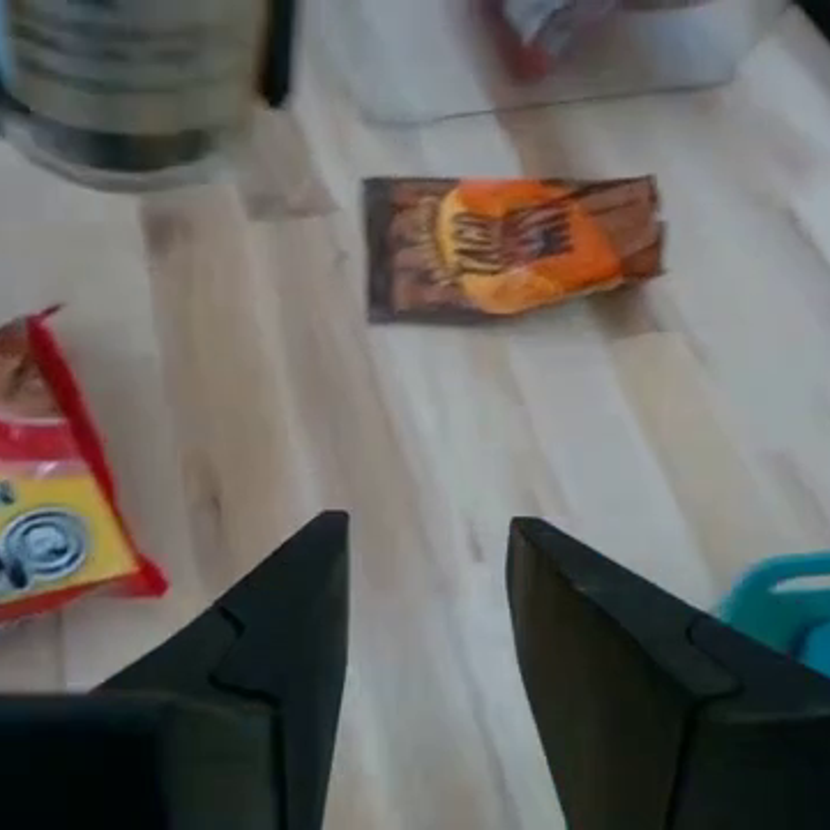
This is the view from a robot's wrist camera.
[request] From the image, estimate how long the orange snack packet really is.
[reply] About 11.8 centimeters.
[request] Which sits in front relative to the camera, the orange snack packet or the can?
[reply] The can is closer.
